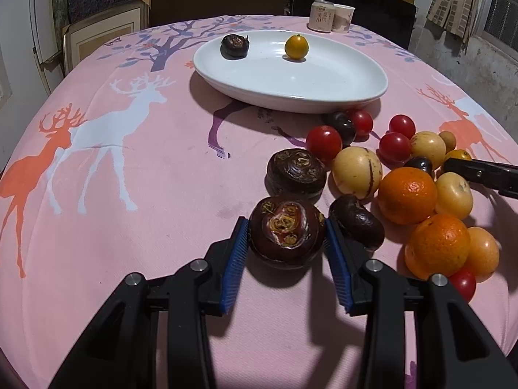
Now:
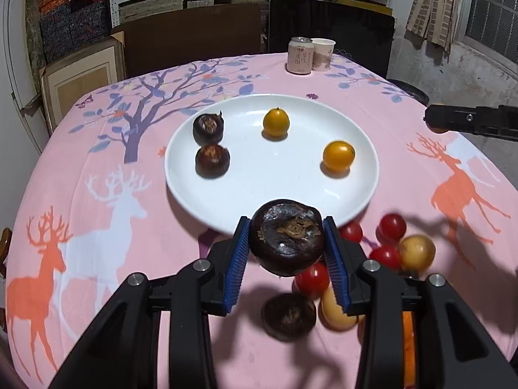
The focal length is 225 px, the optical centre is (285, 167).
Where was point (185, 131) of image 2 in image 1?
[213, 45]
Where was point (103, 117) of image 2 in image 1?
[131, 49]
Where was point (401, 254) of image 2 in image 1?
[412, 144]
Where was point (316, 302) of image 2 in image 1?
[326, 172]
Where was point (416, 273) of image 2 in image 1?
[428, 164]
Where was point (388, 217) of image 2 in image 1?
[399, 117]
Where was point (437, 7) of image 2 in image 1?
[458, 0]
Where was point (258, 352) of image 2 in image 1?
hidden
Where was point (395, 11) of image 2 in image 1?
[417, 1]
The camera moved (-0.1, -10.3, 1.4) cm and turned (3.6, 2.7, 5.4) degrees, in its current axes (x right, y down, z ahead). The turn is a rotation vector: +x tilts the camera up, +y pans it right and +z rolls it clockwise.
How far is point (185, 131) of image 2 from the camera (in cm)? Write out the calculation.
In image 1: (213, 45)
Lens distortion: too large to triangulate
Depth by eye ≈ 27.9 cm
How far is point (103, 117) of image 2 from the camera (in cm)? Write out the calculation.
In image 1: (131, 49)
Lens distortion: too large to triangulate
Depth by eye ≈ 34.6 cm
